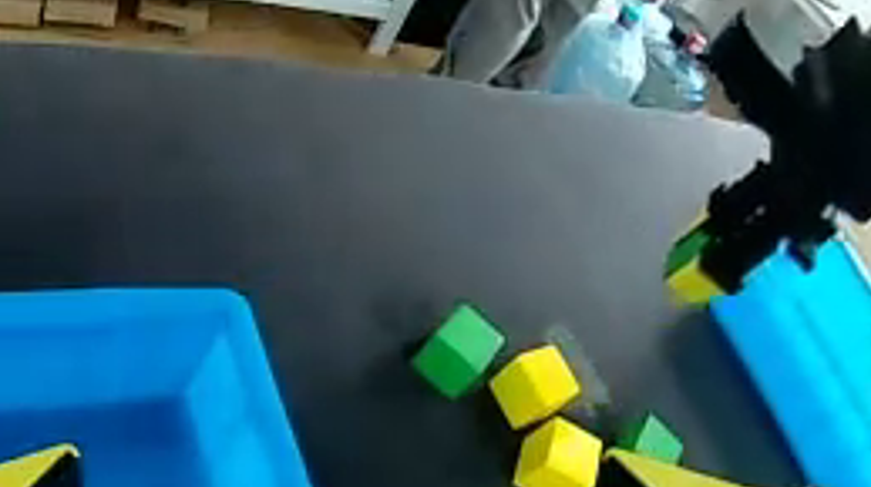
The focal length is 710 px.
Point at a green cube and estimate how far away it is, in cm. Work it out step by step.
Pixel: (465, 340)
Edges: (430, 382), (489, 323)
Apparent size = sqrt((489 - 430)^2 + (382 - 323)^2) = 83 px
True size ≈ 4.2 cm
Distance from the camera = focal length * true size / apparent size = 710 * 4.2 / 83 = 35.9 cm
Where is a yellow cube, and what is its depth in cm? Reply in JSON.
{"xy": [533, 387], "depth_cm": 33.9}
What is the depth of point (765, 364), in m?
0.44
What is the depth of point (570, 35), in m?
1.59
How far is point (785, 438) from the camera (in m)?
0.43
